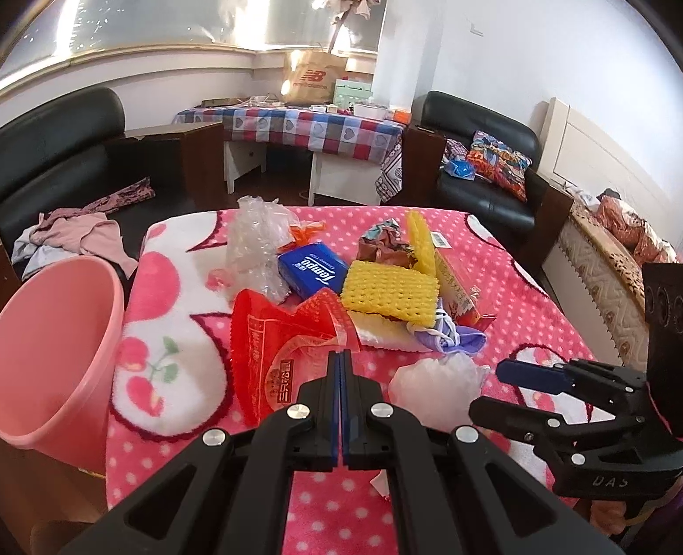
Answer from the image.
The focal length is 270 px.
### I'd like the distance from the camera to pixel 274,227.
Roughly 25.1 cm.

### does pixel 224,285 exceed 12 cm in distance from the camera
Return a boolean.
True

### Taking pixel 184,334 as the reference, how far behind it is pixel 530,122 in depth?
Roughly 108.7 cm.

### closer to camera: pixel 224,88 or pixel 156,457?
Pixel 156,457.

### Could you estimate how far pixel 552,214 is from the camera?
Roughly 101.1 cm.

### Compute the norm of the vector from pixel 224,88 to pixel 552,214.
Roughly 219.9 cm.

